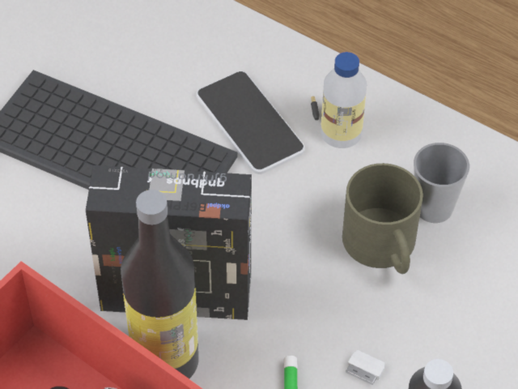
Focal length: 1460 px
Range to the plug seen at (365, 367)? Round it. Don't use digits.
one hundred sixty-five centimetres
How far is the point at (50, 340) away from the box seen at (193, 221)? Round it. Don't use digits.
twenty-five centimetres
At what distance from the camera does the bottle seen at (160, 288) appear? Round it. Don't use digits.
one hundred forty-nine centimetres
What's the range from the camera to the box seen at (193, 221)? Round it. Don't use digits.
one hundred fifty-four centimetres
